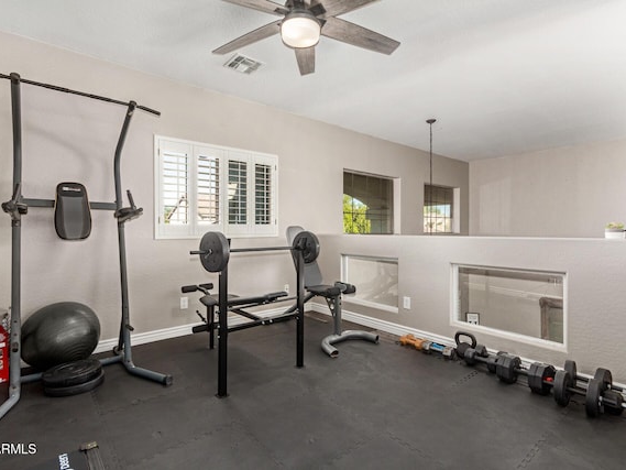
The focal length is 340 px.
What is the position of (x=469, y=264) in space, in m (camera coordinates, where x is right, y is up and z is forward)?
(1.55, -0.29, 3.38)

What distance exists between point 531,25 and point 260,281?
3735mm

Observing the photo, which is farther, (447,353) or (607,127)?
(607,127)

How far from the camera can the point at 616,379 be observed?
2.50 m

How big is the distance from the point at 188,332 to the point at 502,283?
11.1 feet

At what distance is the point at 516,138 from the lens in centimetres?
581

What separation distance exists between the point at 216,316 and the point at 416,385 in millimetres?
2345

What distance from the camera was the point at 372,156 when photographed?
19.1ft

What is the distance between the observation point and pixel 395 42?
236 centimetres

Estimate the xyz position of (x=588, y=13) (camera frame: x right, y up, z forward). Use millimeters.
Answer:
(2046, 1646, 2541)

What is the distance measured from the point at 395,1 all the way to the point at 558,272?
2.46 m

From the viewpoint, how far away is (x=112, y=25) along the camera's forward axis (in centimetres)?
273

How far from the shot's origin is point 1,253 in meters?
2.78

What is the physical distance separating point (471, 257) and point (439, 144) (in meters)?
3.59

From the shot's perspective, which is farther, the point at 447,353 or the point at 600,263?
the point at 447,353

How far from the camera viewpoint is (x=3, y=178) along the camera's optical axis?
9.11 ft

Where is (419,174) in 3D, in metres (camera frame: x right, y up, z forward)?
(2.10, 1.19, 6.69)

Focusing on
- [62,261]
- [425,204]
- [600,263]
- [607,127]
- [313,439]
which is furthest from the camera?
[425,204]

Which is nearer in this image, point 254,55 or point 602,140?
point 254,55

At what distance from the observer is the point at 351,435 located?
2029 millimetres

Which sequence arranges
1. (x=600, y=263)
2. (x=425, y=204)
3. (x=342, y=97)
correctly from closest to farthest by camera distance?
(x=600, y=263) → (x=342, y=97) → (x=425, y=204)

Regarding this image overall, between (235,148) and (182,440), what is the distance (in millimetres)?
3181

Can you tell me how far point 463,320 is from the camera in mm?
3470
